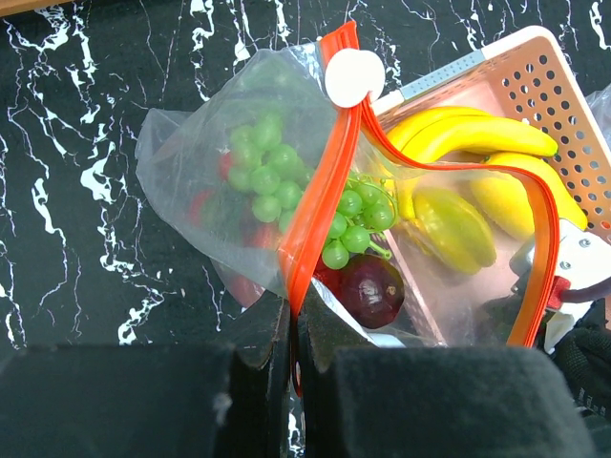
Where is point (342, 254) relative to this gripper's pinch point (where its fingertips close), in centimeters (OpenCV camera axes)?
(3.1, -0.4, 10.4)

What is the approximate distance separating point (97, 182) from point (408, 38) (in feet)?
1.12

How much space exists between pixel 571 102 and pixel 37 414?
0.41 meters

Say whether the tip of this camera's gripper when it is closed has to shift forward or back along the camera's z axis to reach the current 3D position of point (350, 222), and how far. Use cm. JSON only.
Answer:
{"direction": "forward", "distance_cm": 11.1}

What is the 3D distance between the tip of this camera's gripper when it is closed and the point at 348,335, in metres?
0.07

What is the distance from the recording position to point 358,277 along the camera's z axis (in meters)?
0.25

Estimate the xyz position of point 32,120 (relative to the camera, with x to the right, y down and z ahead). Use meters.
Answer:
(-0.249, -0.104, 0.346)

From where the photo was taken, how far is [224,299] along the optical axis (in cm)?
36.3

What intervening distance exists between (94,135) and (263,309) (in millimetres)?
330

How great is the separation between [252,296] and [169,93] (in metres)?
0.21

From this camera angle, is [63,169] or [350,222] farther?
[63,169]

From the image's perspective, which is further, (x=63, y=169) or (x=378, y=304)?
(x=63, y=169)

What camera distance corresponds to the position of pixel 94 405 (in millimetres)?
30

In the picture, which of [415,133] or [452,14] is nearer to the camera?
[415,133]

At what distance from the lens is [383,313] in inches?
9.84

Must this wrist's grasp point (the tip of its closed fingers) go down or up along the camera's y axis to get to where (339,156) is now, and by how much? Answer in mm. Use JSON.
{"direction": "up", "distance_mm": 40}

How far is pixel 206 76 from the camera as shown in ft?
1.19

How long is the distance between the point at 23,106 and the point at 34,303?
0.18 m

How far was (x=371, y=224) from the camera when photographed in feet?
0.87

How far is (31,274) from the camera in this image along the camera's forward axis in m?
0.34

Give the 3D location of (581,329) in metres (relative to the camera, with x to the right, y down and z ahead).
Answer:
(0.197, 0.068, 0.258)

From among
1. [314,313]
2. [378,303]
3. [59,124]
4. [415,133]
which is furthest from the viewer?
[59,124]

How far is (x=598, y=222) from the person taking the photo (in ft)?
1.15

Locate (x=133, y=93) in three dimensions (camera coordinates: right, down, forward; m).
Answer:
(-0.158, -0.133, 0.356)

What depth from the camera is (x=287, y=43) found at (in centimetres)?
37.2

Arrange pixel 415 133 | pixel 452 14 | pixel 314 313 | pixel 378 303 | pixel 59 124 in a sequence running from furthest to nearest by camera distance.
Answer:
pixel 452 14 → pixel 59 124 → pixel 415 133 → pixel 378 303 → pixel 314 313

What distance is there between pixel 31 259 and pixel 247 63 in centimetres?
27.7
